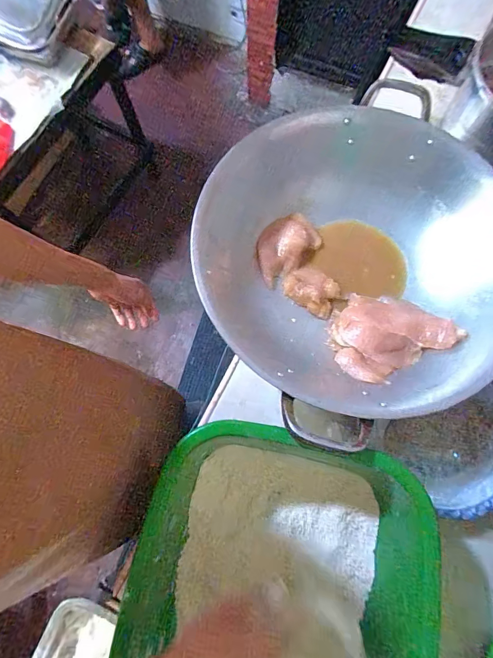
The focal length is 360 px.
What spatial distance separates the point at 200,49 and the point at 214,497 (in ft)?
6.941

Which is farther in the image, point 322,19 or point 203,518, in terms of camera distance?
point 322,19

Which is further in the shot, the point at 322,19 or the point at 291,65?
the point at 291,65

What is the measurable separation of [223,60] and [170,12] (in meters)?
0.322

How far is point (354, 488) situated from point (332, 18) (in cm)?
144.7

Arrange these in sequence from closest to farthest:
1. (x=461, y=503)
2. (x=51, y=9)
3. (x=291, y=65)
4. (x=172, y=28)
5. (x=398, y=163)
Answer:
1. (x=461, y=503)
2. (x=398, y=163)
3. (x=51, y=9)
4. (x=291, y=65)
5. (x=172, y=28)

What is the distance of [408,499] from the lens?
1.374 ft

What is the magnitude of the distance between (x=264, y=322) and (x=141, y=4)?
6.530ft

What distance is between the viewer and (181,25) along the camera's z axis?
175.8 cm

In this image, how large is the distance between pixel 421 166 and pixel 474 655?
0.660 meters

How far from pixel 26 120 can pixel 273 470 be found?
1.182m

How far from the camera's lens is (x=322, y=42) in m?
1.311

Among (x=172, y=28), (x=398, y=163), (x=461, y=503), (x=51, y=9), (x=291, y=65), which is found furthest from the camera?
(x=172, y=28)

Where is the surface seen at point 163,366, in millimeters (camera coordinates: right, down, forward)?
(-325, 146, 1410)

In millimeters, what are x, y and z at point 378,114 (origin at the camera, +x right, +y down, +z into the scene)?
(189, -306, 512)

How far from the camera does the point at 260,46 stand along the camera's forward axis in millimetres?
1510

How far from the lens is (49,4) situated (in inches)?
37.71

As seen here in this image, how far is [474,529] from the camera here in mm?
493

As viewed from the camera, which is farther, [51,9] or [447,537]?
[51,9]

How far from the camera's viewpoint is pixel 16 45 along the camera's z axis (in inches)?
38.63

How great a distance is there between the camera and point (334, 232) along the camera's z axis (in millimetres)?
569

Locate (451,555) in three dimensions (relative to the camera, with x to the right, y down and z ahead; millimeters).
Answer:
(283, 312, 494)

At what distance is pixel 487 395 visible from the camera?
1.624 ft
